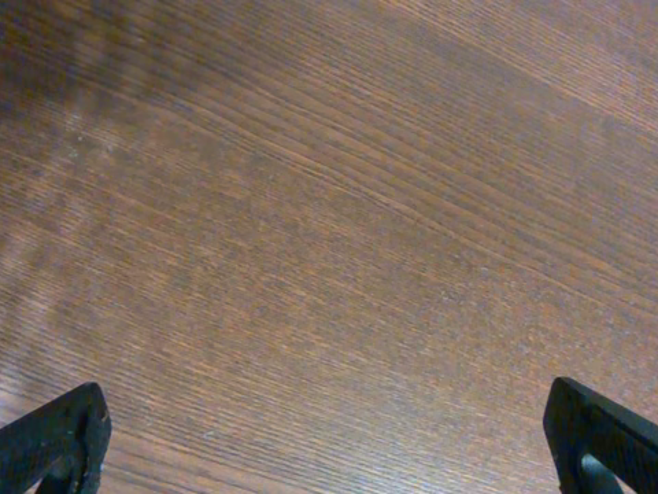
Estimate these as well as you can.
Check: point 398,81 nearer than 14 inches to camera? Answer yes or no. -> yes
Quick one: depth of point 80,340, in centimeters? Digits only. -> 20.2
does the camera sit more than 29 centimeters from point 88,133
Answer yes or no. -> no
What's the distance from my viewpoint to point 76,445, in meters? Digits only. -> 0.084
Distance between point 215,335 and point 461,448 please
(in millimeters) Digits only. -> 135
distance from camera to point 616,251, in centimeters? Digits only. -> 24.7
